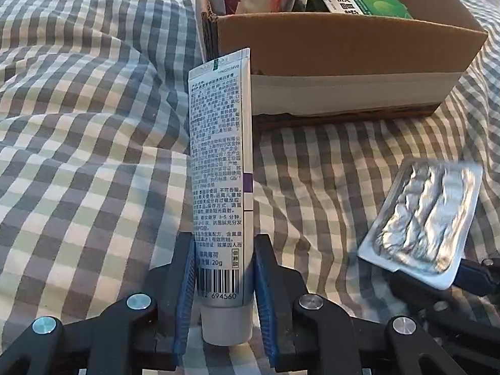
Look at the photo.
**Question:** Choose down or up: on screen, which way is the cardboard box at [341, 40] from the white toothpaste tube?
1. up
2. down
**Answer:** 1.

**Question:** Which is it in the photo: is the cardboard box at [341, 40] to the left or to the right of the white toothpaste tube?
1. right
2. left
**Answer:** 1.

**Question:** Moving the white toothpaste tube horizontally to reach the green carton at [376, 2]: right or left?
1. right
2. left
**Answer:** 1.

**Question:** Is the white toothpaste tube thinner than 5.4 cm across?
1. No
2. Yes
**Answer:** 2.

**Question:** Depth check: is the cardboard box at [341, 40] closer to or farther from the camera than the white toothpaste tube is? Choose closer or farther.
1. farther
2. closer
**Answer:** 1.

